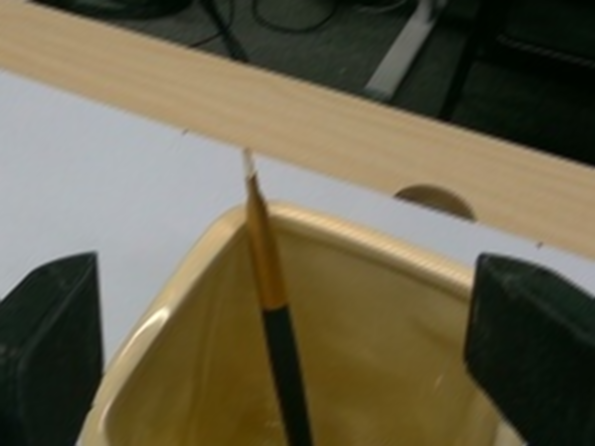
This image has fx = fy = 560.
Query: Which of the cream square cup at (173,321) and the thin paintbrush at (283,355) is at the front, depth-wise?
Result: The cream square cup
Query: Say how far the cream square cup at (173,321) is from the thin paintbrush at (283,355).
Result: 3.6 cm
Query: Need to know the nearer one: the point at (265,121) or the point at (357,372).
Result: The point at (357,372)
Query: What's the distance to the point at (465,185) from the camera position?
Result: 35.1 cm
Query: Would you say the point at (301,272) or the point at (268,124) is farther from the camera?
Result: The point at (268,124)
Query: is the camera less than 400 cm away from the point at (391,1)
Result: Yes
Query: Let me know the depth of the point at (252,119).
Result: 37.6 cm
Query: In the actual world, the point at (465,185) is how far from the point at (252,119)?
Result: 14.2 cm
